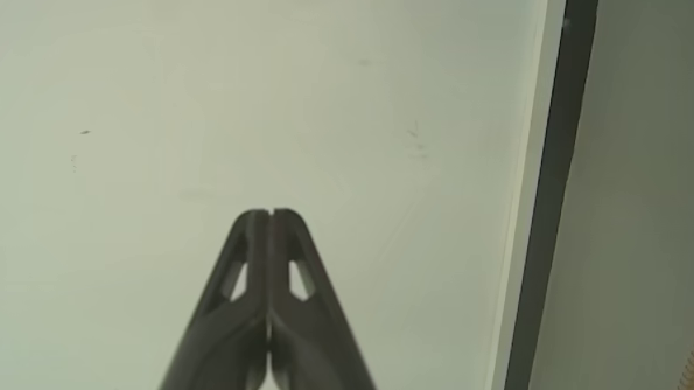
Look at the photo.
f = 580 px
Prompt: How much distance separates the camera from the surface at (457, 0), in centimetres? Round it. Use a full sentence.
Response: The surface at (457, 0) has a depth from the camera of 65 cm.

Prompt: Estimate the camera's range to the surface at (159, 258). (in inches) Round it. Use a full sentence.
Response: Along the camera's viewing axis, the surface at (159, 258) is 27 in out.

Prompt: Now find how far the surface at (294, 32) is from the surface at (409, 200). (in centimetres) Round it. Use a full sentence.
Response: The surface at (409, 200) and the surface at (294, 32) sit about 26 cm from each other.

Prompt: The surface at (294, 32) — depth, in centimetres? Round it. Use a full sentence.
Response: The surface at (294, 32) appears at a camera distance of 62 cm.

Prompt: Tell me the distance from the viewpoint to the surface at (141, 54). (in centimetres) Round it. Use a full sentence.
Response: Measured from the camera, the surface at (141, 54) is 60 cm away.

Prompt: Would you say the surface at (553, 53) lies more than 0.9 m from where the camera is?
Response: nope

